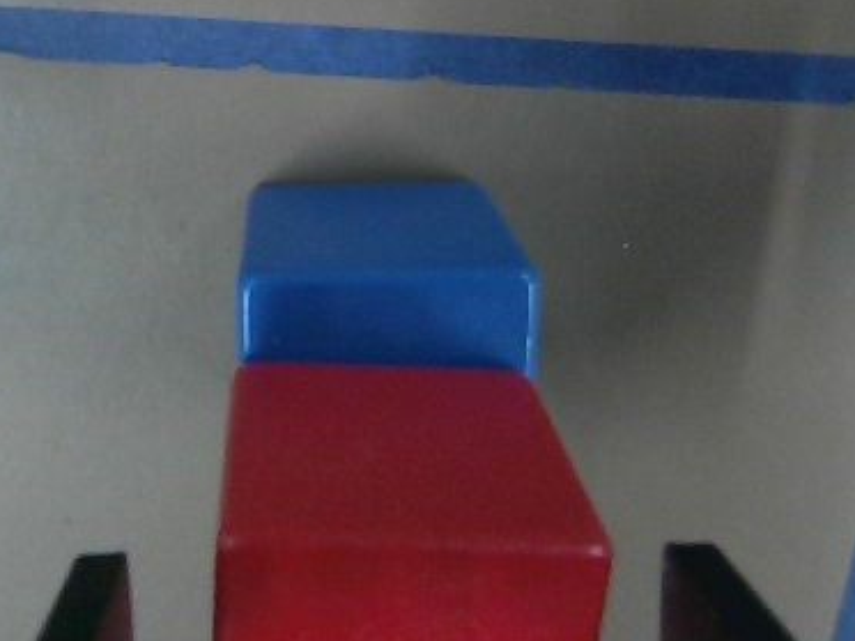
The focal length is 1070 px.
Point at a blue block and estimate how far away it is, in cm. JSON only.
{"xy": [361, 274], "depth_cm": 17.3}
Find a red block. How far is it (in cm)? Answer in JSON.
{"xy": [412, 547], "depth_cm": 13.3}
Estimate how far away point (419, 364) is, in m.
0.177
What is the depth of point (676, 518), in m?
0.242
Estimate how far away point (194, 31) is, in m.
0.205
